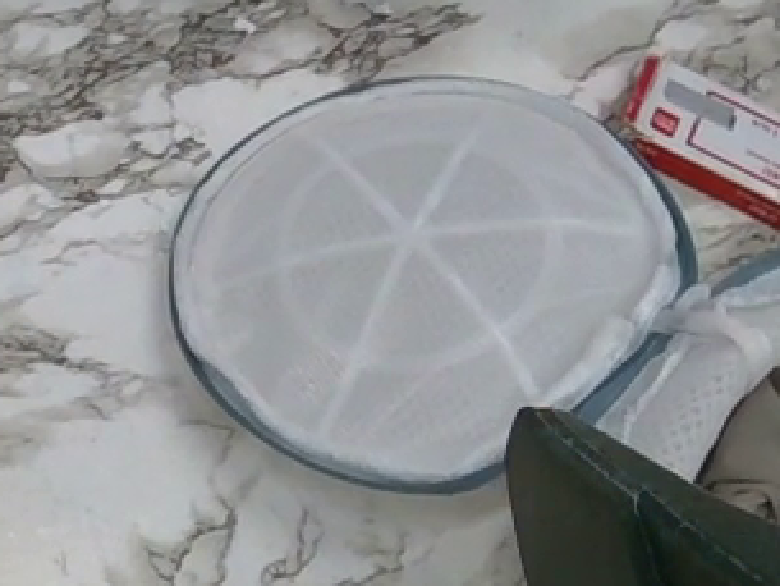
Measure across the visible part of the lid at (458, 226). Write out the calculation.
True span ≈ 15.4 cm
Edge pixels: (245, 425), (582, 111)
Apparent span = √((582 - 245)² + (425 - 111)²) = 461 px
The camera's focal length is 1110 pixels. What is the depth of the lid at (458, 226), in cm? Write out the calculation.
Distance = focal length · true span / apparent span = 1110 · 15.4 / 461 = 37.1 cm
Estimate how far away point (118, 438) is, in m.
0.363
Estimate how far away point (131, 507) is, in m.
0.355
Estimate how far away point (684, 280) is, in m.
0.328
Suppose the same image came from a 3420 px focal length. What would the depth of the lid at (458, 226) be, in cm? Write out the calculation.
Distance = focal length · true span / apparent span = 3420 · 15.4 / 461 = 114.2 cm
